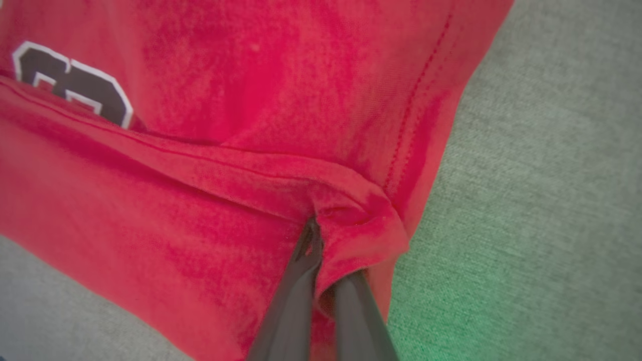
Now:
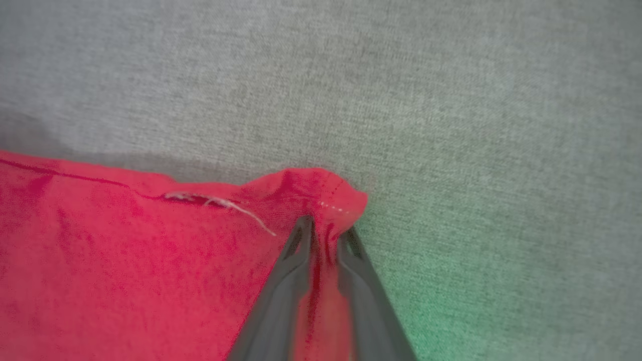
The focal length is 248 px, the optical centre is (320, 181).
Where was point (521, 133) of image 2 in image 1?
out of view
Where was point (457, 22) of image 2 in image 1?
out of view
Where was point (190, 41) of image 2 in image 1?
out of view
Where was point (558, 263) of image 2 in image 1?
out of view
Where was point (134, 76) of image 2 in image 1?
out of view
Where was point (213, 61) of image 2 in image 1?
out of view
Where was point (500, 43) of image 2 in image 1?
out of view
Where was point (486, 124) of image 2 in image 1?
out of view
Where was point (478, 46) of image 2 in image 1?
out of view
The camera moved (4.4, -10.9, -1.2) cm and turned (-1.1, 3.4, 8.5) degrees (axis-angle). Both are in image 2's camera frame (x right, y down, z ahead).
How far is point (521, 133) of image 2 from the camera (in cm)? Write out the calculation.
In image 1: out of view, so can't triangulate
Depth by eye ≈ 9.7 cm
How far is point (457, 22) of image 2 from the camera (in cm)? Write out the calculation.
In image 1: out of view, so can't triangulate
Depth by eye ≈ 10.1 cm
